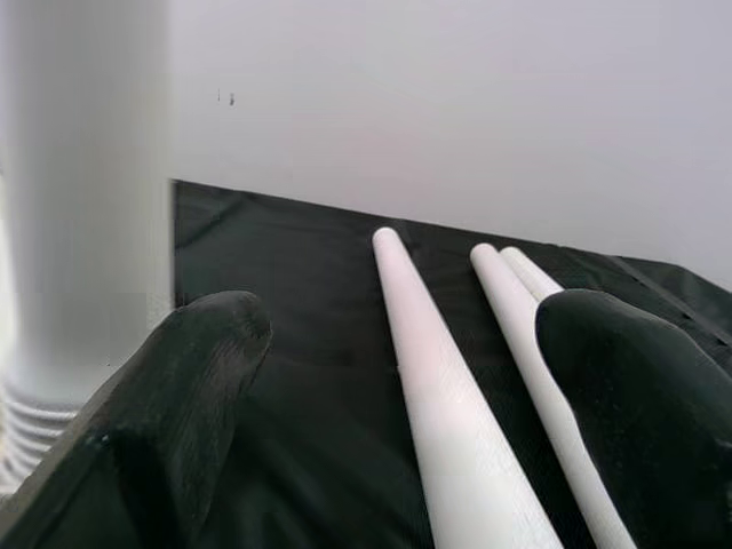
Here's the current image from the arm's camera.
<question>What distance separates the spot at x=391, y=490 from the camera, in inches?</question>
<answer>7.7 inches</answer>
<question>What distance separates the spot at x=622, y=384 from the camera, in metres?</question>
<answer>0.072 metres</answer>
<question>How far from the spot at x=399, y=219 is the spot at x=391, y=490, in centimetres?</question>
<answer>38.3 centimetres</answer>
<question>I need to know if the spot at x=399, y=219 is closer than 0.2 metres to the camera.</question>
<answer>no</answer>
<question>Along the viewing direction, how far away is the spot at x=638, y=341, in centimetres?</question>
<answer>7.1 centimetres</answer>
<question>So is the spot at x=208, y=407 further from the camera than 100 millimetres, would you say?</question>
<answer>no</answer>
